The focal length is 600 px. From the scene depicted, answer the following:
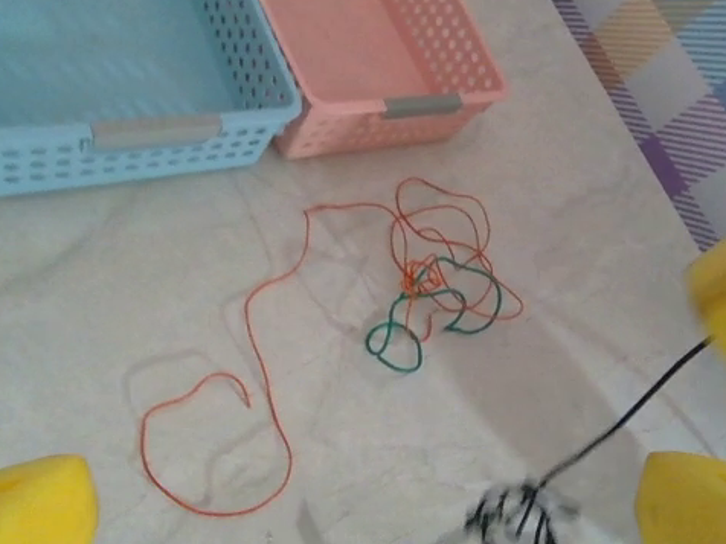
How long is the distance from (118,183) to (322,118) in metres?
0.156

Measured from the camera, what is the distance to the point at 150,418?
1.217 ft

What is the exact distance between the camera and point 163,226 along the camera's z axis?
0.428m

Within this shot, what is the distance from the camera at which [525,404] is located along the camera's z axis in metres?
0.498

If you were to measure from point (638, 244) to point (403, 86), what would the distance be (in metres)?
0.312

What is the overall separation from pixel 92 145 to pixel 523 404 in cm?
37.6

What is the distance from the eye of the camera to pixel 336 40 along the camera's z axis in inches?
22.86

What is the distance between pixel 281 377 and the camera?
1.372ft

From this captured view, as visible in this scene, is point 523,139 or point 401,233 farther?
point 523,139

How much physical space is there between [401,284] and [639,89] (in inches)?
20.97

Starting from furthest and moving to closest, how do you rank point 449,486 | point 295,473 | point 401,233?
point 401,233
point 449,486
point 295,473

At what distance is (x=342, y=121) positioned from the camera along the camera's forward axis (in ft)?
1.517

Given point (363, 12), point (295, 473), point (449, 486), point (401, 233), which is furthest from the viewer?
point (363, 12)

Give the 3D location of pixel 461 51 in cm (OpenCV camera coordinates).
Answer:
(9.4, -21.1, 56.5)

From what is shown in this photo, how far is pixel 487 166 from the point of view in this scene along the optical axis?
0.603m

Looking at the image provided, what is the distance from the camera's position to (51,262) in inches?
15.11

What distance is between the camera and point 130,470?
0.354 m

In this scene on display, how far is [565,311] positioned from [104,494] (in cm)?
41.4

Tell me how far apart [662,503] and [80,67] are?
48.1 centimetres

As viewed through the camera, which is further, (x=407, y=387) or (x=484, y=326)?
(x=484, y=326)

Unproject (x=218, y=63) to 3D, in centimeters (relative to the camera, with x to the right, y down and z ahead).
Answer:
(-12.2, -17.7, 50.0)

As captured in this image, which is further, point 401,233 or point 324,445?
point 401,233

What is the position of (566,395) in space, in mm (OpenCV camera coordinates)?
(176, 107, 521)
